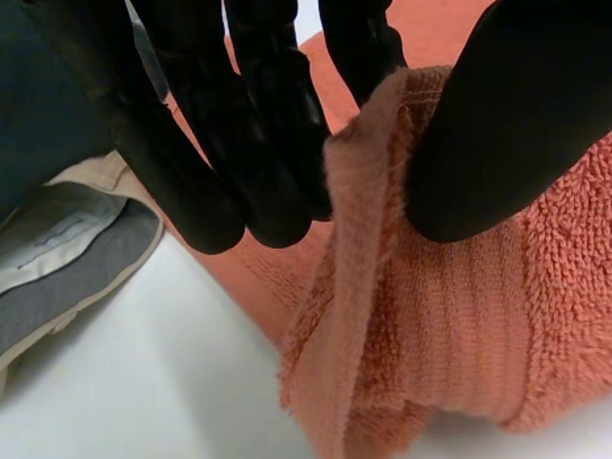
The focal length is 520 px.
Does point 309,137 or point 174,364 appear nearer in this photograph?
point 309,137

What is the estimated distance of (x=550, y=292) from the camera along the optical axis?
13.2 centimetres

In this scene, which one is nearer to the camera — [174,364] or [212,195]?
[212,195]

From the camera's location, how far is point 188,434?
0.698 feet

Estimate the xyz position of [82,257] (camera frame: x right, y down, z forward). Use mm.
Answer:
(-130, 16, 308)

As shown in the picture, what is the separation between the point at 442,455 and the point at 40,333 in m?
0.193

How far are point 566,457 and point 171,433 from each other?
152mm

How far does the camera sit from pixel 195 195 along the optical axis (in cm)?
11.6

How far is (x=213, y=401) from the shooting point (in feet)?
0.722

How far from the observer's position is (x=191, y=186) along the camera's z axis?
11.6cm

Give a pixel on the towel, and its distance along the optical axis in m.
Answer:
[598,289], 0.135 m

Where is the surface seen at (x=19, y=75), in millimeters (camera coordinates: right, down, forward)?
(-169, -90, 317)

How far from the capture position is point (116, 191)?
0.295 metres

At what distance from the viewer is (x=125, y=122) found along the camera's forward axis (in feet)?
0.379

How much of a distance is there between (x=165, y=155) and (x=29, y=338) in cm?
17.9

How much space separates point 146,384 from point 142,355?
1.7 centimetres

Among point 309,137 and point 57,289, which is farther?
point 57,289

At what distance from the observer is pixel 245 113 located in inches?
4.73
